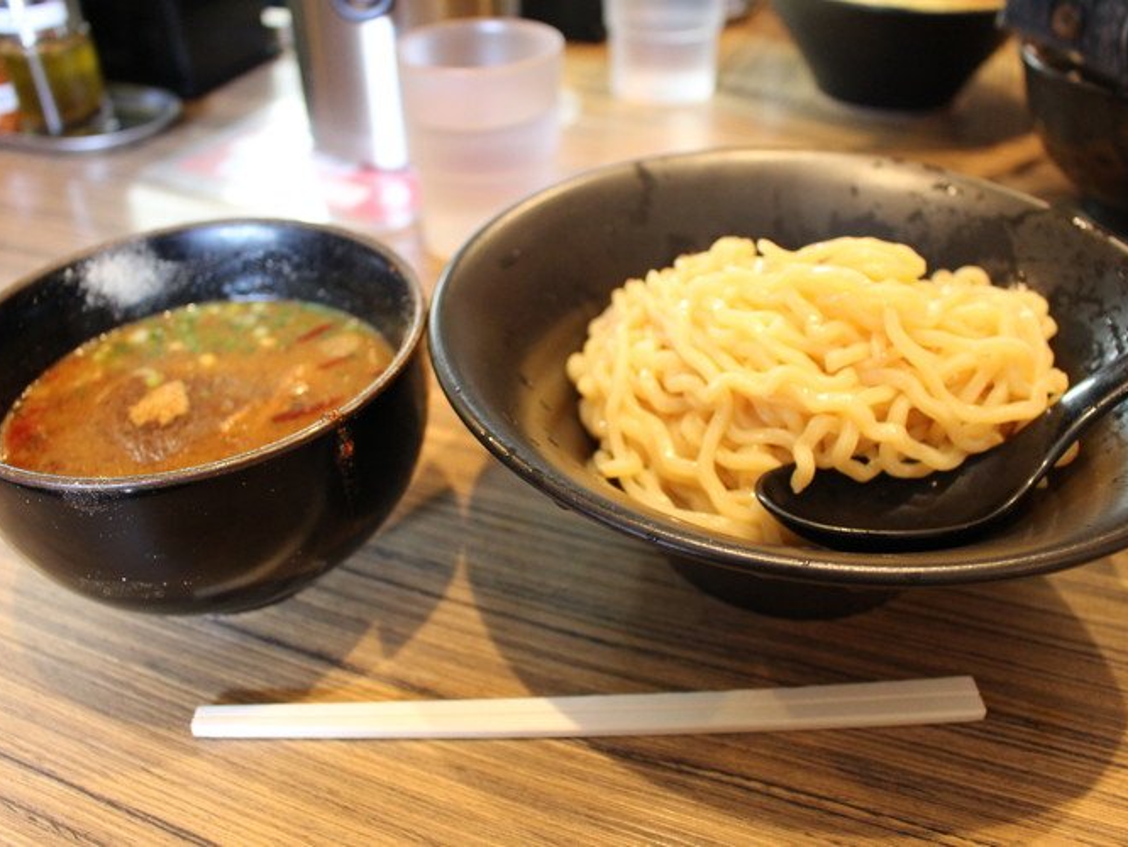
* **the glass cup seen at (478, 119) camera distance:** 21 in.
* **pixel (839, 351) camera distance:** 14 in.
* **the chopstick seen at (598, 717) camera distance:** 13 in.
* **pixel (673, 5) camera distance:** 27 in.
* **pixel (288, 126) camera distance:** 27 in.
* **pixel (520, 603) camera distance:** 15 in.
